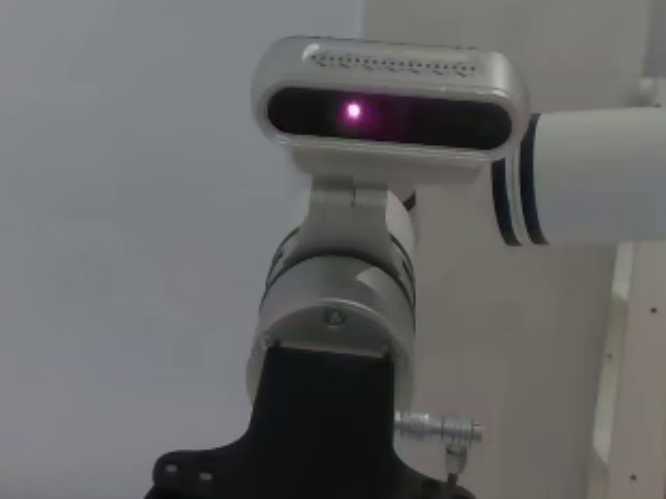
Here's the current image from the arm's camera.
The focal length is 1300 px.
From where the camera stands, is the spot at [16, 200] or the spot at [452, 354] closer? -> the spot at [16, 200]
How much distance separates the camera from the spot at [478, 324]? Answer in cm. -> approximately 206.3 cm
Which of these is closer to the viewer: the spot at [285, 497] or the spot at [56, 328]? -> the spot at [285, 497]
